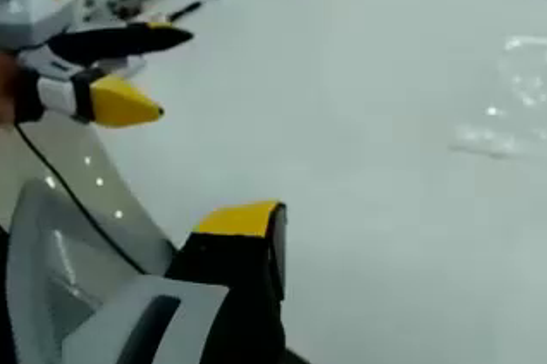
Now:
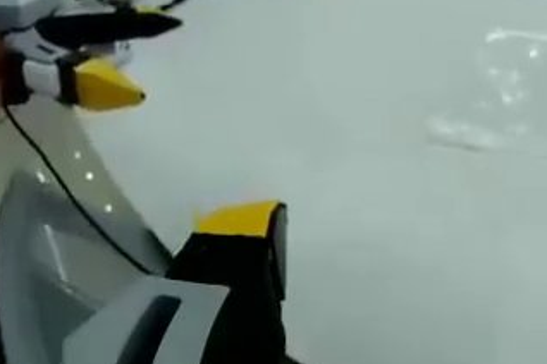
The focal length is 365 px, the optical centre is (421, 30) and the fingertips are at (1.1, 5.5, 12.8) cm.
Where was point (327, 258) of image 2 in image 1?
[333, 262]
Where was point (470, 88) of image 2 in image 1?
[483, 94]
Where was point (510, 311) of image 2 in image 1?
[515, 314]
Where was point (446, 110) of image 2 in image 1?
[461, 117]
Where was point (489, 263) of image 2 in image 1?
[502, 269]
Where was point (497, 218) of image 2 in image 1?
[512, 224]
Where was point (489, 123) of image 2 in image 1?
[505, 129]
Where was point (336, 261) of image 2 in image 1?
[341, 265]
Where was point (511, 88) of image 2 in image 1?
[528, 94]
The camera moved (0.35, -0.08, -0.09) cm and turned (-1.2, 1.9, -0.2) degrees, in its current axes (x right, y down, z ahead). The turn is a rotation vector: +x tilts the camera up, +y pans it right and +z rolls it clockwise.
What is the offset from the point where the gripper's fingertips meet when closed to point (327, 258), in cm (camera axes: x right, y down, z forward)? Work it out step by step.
In image 1: (333, 262)
Lens distortion: too large to triangulate
Depth ≈ 23.4 cm
Right of the camera ≈ -7.2 cm
Down from the camera ≈ 17.5 cm
From the fingertips = (right, down, depth) - fingertips = (-7.2, 17.5, 23.4) - (1.1, 5.5, 12.8) = (-8.3, 12.0, 10.6) cm
Between the fingers? no
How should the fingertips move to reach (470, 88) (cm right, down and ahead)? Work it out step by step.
In image 1: (483, 94)
Lens distortion: small
With the camera's turn undone = (483, 94) rotated by (1.2, -1.9, 0.2) degrees = (470, 86)
Parallax in y = 86 - 88 = -2 px, too small to triangulate
Depth ≈ 39.1 cm
Right of the camera = (x - centre x) · depth / focal length = (470 - 421) · 39.1 / 365 = 5.2 cm
Down from the camera = (y - centre y) · depth / focal length = (88 - 30) · 39.1 / 365 = 6.2 cm
From the fingertips = (right, down, depth) - fingertips = (5.2, 6.2, 39.1) - (1.1, 5.5, 12.8) = (4.1, 0.7, 26.3) cm
Between the fingers? no
